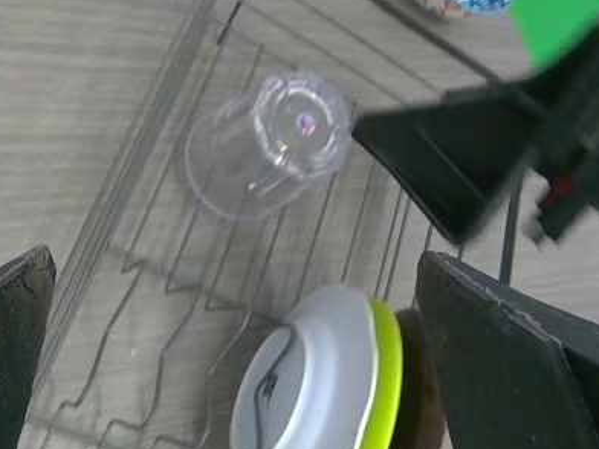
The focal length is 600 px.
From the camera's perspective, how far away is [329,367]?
1.020 ft

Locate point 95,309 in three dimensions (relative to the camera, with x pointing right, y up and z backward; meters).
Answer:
(-0.129, -0.053, -0.372)

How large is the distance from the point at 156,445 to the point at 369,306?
16.4 cm

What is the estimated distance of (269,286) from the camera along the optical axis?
43.7 cm

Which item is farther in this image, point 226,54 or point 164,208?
point 226,54

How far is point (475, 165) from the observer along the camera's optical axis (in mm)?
242

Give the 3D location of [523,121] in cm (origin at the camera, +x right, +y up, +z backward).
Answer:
(8.2, 3.8, -22.4)

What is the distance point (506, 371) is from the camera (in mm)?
106

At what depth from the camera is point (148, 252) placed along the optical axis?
398mm

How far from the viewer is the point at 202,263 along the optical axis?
415 mm

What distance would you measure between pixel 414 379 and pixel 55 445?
0.685 feet

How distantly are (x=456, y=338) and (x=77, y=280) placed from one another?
0.977ft

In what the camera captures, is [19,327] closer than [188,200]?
Yes

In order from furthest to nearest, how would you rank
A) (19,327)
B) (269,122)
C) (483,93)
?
(269,122), (483,93), (19,327)

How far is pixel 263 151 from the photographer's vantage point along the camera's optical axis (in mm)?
335

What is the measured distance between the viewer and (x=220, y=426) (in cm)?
39.7

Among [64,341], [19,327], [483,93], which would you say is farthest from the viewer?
[64,341]

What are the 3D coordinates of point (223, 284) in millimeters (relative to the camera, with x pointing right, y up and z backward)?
(-53, -42, -419)

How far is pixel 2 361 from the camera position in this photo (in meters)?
0.115

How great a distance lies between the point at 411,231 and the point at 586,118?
0.295 meters

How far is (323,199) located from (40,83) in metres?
0.224

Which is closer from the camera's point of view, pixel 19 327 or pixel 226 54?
pixel 19 327

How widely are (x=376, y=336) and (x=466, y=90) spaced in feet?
0.441
